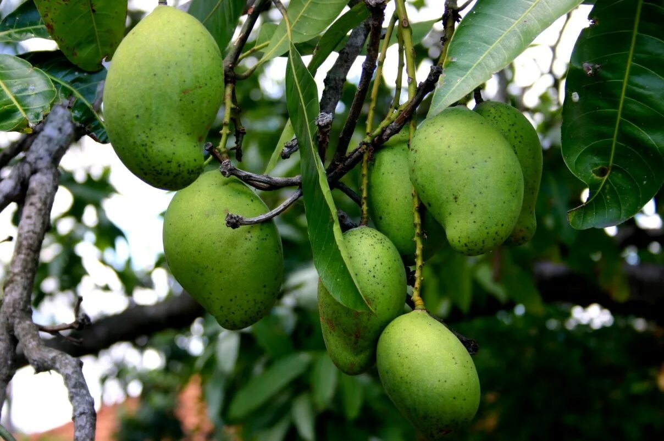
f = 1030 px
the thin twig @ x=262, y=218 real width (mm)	4
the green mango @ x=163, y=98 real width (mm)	66
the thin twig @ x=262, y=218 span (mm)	48
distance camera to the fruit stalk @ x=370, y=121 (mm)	646
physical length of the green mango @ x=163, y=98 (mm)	101
